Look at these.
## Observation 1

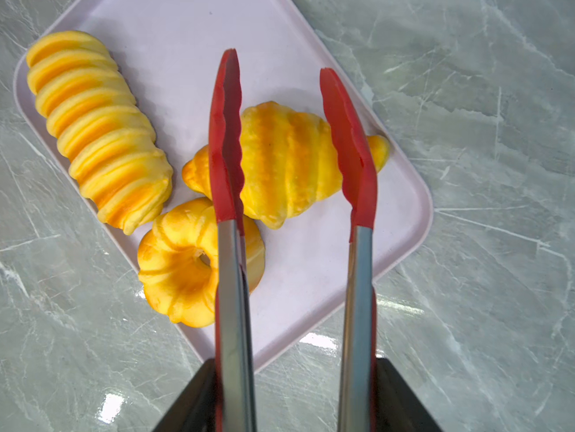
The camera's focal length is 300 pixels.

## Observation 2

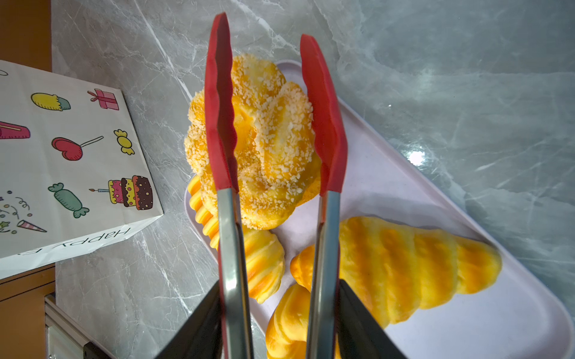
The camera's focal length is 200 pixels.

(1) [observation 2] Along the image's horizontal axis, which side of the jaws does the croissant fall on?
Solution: right
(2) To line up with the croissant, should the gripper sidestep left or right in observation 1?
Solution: left
